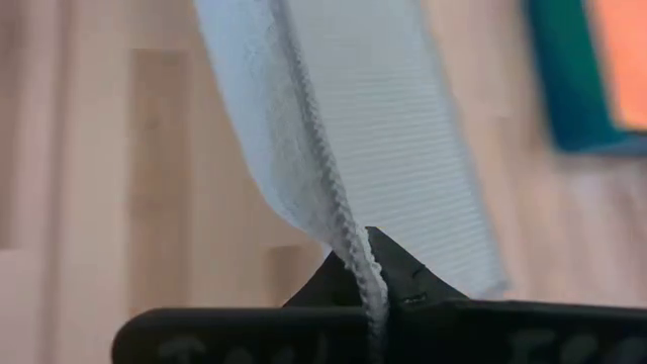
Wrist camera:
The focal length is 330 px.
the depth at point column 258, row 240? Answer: Seen from the camera, point column 258, row 240 lies at a depth of 236 mm.
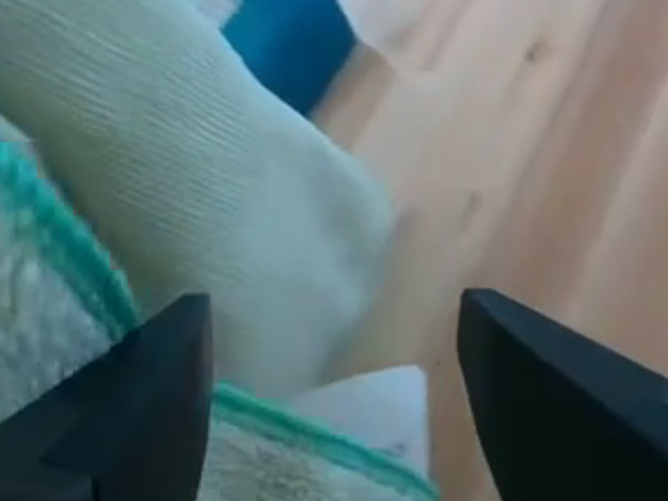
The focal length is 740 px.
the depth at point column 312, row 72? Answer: Seen from the camera, point column 312, row 72 lies at a depth of 373 mm.
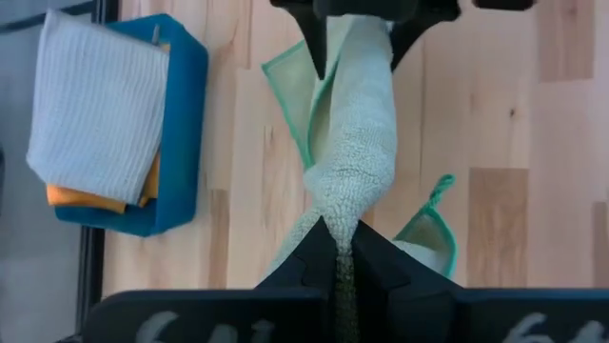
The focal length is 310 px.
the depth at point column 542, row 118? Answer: Seen from the camera, point column 542, row 118 lies at a depth of 262 mm.
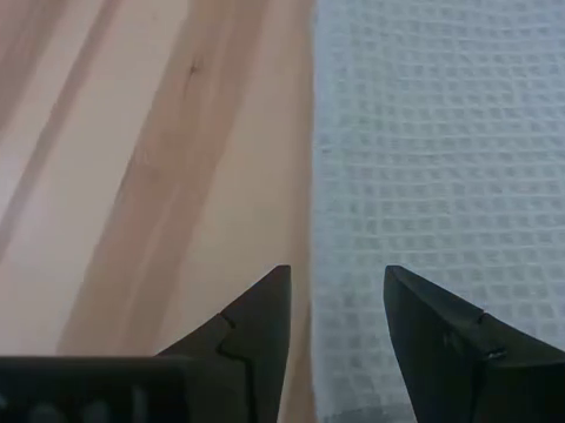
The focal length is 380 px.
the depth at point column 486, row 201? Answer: Seen from the camera, point column 486, row 201 lies at a depth of 152 mm.
